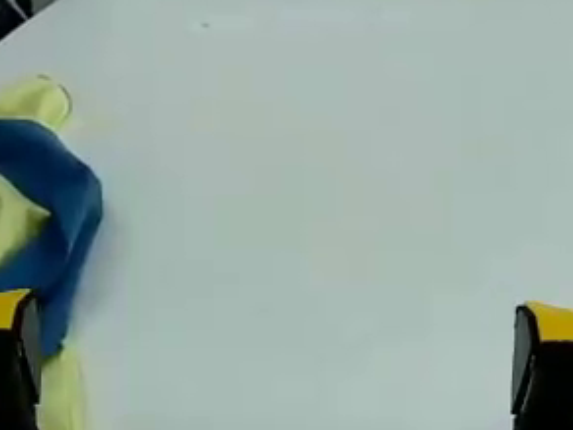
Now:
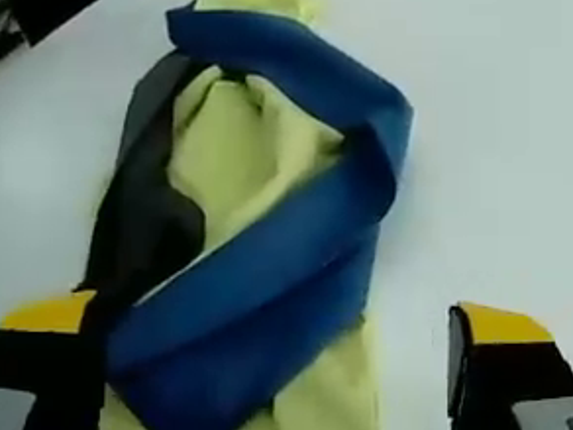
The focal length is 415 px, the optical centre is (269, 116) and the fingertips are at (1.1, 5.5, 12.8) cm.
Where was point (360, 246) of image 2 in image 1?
[52, 295]
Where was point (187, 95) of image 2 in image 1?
out of view
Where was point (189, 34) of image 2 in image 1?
out of view
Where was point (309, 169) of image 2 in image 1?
[18, 241]
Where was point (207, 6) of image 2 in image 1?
out of view
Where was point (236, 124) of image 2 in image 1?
out of view
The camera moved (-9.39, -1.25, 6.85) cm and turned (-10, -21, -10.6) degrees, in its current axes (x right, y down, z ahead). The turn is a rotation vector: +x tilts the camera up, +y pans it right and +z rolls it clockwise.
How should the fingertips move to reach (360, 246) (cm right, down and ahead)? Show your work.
Match in image 1: (52, 295)
Lens distortion: too large to triangulate
Depth by eye: about 17.3 cm
Right of the camera: about 4.0 cm
Down from the camera: about 5.7 cm
Offset = (right, down, depth) - fingertips = (4.0, 5.7, 17.3) - (1.1, 5.5, 12.8) = (2.9, 0.2, 4.5) cm
Between the fingers? no
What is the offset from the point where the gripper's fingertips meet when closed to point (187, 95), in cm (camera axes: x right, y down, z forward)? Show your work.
Match in image 1: out of view, so can't triangulate
Depth by eye: about 27.8 cm
Right of the camera = (x - centre x) * depth / focal length = (187 - 269) * 27.8 / 415 = -5.5 cm
Down from the camera = (y - centre y) * depth / focal length = (95 - 116) * 27.8 / 415 = -1.4 cm
Offset = (right, down, depth) - fingertips = (-5.5, -1.4, 27.8) - (1.1, 5.5, 12.8) = (-6.6, -6.9, 15.0) cm
Between the fingers? no
